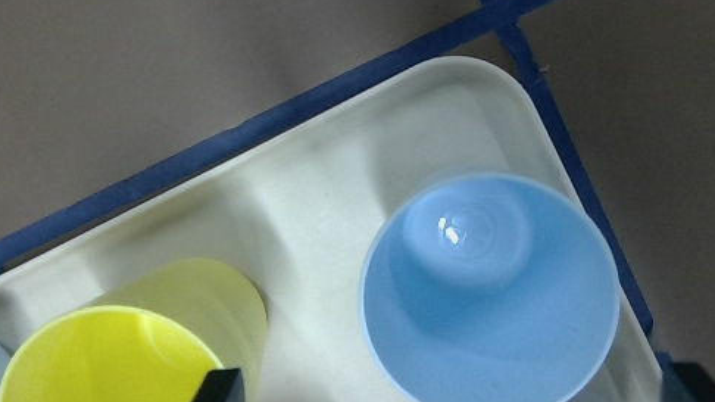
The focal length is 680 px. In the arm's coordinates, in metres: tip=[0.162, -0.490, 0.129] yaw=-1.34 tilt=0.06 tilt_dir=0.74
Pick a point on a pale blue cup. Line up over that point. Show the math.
Pale blue cup: at (490, 299)
Going straight down, the gripper lands at: (436, 258)
Gap right in the image ≈ 0.021 m
Gap up in the image ≈ -0.015 m
Image right, in the arm's axes = (cos(yaw), sin(yaw)) = (cos(-1.34), sin(-1.34)) = (0.229, -0.973)
Image up, in the arm's axes = (-sin(yaw), cos(yaw)) = (0.973, 0.229)
Move = gap right × image right + gap up × image up = 0.021 × (0.229, -0.973) + (-0.015) × (0.973, 0.229) = (-0.010, -0.024) m
New position = tip + move = (0.162, -0.490) + (-0.010, -0.024) = (0.152, -0.514) m
Length of the move = √((-0.010)² + (-0.024)²) = 0.026 m
Lined up already (within 0.02 m)? 0.026 ≥ 0.02, so no
